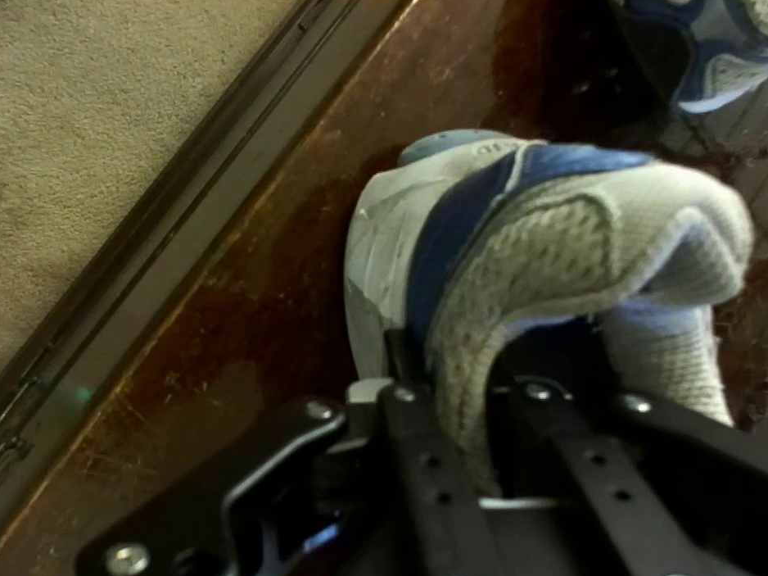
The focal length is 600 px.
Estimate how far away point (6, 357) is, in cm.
87.1
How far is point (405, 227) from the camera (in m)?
0.172
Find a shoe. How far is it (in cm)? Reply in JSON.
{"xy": [517, 235], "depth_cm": 12.6}
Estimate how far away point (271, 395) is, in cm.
20.3
